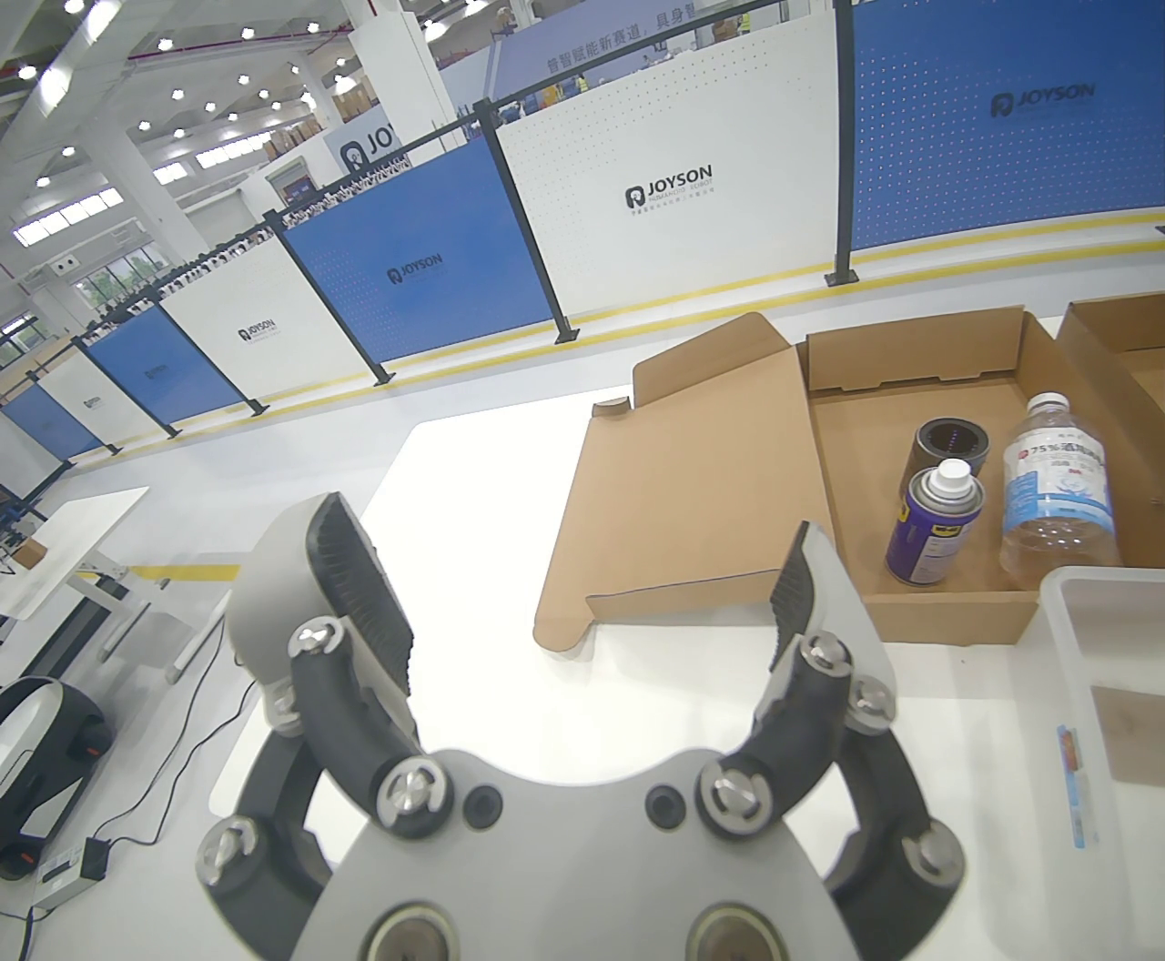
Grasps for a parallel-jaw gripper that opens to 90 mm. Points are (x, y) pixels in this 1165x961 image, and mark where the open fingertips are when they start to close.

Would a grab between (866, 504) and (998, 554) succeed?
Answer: No

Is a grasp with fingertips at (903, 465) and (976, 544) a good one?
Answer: Yes

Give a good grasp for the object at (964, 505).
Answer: [[883, 483], [1006, 521]]

